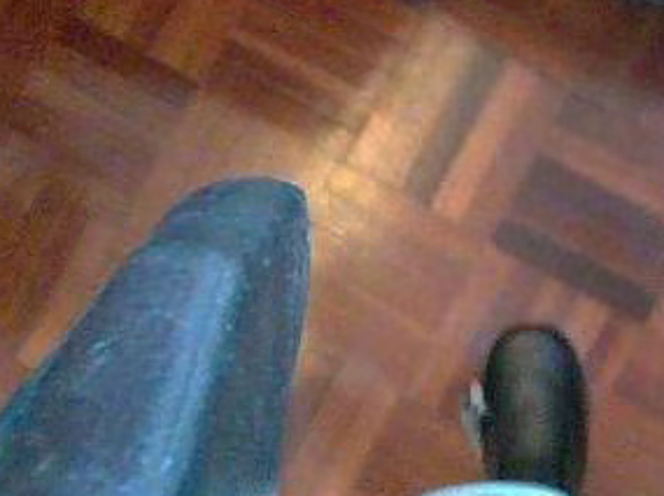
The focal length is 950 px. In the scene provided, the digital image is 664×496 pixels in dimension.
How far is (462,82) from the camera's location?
2.234 feet

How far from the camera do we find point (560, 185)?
0.665 metres

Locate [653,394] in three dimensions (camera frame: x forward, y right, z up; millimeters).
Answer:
(658, 229, -106)

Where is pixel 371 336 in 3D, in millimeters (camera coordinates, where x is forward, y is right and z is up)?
(710, 32, -64)

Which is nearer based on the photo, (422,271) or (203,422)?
(203,422)

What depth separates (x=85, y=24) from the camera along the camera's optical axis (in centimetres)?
76.0

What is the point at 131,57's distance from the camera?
0.750 meters

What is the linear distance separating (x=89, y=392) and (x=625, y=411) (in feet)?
2.126

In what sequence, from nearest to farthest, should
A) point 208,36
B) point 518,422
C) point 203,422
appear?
point 203,422 < point 518,422 < point 208,36

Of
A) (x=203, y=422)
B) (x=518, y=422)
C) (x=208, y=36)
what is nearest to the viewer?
(x=203, y=422)

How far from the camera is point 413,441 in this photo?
27.80 inches

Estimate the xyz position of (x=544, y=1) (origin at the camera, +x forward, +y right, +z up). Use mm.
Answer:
(660, 155, 181)

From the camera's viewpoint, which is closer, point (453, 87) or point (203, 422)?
point (203, 422)

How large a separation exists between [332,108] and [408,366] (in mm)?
200

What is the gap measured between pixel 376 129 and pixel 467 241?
4.23 inches

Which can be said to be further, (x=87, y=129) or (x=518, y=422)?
(x=87, y=129)

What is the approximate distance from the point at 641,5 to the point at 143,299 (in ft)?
2.108

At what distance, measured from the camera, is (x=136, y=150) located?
0.752 m

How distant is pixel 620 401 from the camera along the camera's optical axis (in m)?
0.664

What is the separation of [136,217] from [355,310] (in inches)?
7.27

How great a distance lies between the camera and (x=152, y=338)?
68 millimetres

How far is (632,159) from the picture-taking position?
0.651m

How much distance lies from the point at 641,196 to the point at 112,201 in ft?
1.318
